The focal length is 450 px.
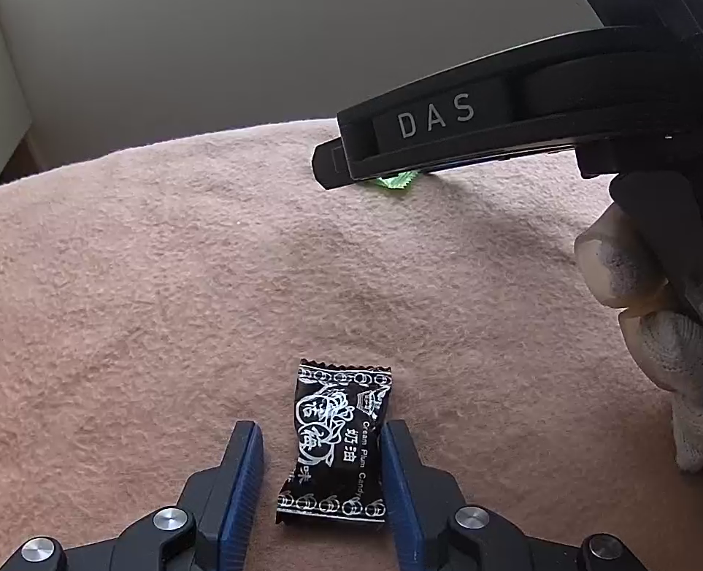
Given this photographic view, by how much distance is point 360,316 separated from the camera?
154mm

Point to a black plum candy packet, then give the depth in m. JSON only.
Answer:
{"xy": [335, 445], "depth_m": 0.112}

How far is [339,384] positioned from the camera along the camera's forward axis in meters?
0.12

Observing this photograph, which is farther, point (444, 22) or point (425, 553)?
point (444, 22)

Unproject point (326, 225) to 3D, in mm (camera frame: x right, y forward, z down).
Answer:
(-10, 184, -25)

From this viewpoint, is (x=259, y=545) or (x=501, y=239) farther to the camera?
(x=501, y=239)

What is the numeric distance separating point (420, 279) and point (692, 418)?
0.11 meters

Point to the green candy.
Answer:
(393, 182)

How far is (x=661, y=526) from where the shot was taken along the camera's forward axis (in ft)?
0.34

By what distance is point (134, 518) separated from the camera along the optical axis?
0.341 feet

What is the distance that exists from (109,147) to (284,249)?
2.078 feet

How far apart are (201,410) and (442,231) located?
11.8 centimetres

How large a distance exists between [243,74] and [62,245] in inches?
20.99

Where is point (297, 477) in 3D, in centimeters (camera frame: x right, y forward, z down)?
(-1.4, 10.8, 5.0)

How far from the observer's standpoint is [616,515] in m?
0.11

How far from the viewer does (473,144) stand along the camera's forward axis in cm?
9.1

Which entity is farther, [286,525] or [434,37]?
[434,37]

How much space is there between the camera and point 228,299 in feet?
0.52

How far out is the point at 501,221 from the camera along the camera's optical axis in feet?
0.62
